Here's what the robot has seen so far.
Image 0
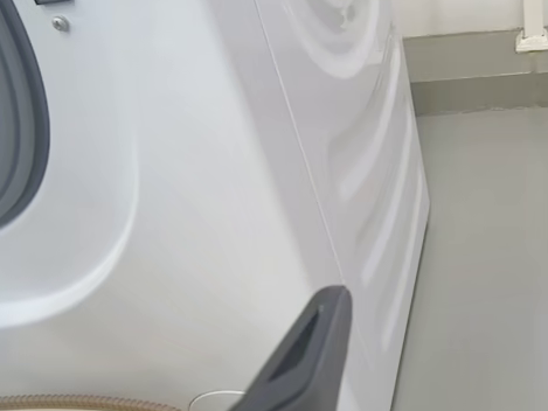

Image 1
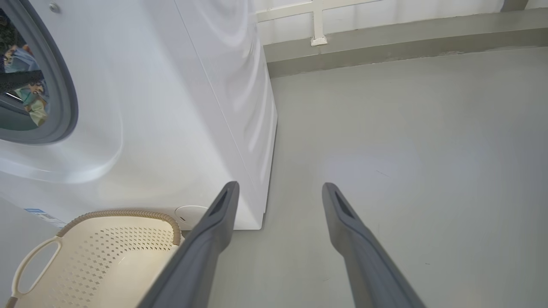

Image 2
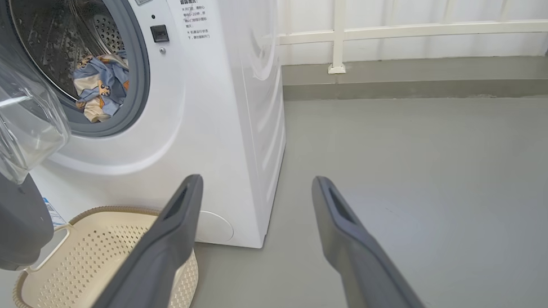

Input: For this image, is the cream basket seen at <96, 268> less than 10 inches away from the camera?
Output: no
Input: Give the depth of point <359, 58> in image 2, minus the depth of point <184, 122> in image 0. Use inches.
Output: 33.0 inches
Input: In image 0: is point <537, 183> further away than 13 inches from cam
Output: yes
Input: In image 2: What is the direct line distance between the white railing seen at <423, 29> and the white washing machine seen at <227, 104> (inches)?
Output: 38.1 inches
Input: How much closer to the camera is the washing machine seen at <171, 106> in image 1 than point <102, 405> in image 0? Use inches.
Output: 12.0 inches
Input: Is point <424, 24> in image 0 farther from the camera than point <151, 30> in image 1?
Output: yes
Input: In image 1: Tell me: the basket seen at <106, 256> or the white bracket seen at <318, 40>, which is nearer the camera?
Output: the basket
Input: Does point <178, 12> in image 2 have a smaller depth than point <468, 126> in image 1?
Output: yes
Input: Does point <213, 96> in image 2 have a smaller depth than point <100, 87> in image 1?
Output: no
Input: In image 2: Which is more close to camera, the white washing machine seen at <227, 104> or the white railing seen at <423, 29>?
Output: the white washing machine
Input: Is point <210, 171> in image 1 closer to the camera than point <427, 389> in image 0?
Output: yes
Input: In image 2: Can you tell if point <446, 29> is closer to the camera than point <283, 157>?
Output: no
